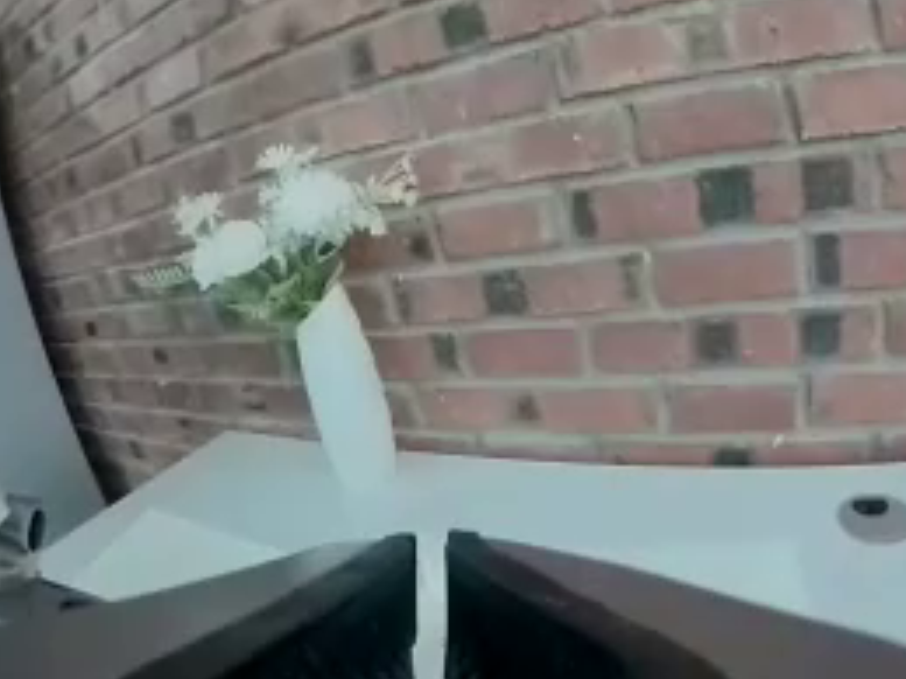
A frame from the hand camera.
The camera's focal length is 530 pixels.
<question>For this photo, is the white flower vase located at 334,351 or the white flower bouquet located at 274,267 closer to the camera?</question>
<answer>the white flower bouquet</answer>
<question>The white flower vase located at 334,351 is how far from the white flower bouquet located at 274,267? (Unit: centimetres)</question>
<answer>10.7 cm</answer>
